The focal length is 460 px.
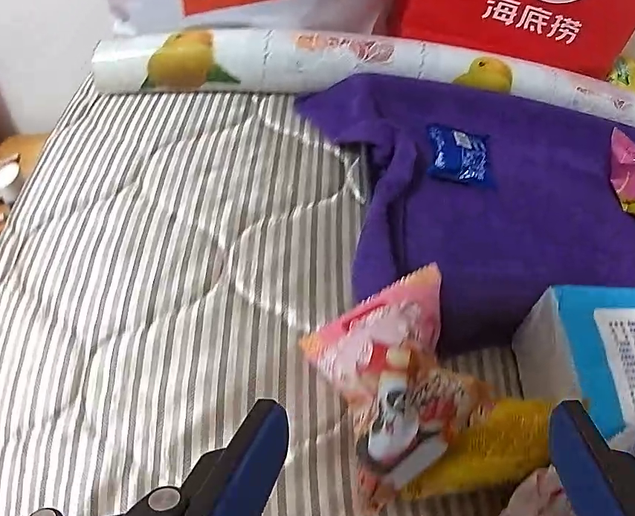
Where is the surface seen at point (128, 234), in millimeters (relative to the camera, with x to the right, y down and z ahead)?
(-124, -16, 278)

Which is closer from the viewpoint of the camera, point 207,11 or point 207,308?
point 207,308

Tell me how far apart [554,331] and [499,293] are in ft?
0.13

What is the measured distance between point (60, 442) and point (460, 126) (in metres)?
0.36

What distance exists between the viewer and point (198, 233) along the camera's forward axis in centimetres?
28.4

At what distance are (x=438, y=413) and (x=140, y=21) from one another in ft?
1.20

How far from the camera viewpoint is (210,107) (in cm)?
35.7

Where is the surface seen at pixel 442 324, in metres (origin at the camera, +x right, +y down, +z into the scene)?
(0.063, 0.034, 0.226)

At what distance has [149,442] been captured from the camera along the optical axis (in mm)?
206

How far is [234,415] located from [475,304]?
13.6 cm

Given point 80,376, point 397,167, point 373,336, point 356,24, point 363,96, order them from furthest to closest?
point 356,24 > point 363,96 > point 397,167 > point 80,376 > point 373,336

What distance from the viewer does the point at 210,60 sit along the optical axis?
1.081 feet

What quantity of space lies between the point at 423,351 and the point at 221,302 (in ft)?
0.40

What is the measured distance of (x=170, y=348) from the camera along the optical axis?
0.24 m

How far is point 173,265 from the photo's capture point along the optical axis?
0.27 m

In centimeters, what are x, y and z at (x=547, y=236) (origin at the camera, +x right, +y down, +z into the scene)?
(16.5, -1.7, 30.1)

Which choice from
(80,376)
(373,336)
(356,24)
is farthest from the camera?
(356,24)

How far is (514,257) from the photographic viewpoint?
28.5 centimetres

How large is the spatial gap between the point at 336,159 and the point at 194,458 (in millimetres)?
225

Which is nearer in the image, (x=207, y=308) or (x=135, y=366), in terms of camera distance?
(x=135, y=366)

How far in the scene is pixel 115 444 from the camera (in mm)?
203

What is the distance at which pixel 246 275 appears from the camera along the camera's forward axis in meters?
0.27

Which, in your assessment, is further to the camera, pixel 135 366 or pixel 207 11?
pixel 207 11
